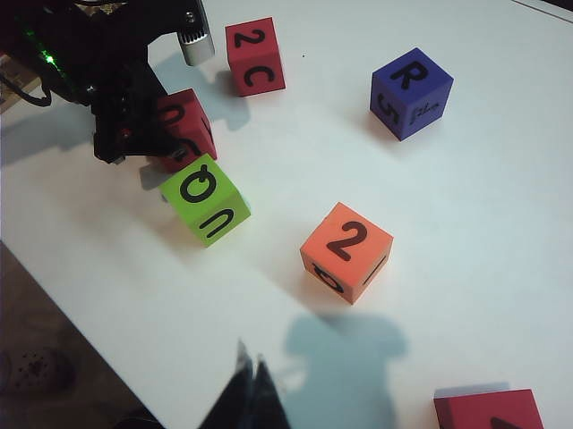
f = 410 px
1. If the photo is cropped starting at the lower edge, would the lime-green block at (201, 194) be removed before the red cube at (253, 55)?
yes
2. Suppose the image were accidentally flipped horizontally. Would the red cube at (253, 55) then show up to the left or right of the orange block at (345, 252)?
right
3. Placing cropped thumbnails of the orange block at (345, 252) and the red cube at (253, 55) side by side in their original left-to-right order, which would be at the left end, the red cube at (253, 55) or the orange block at (345, 252)?
the red cube
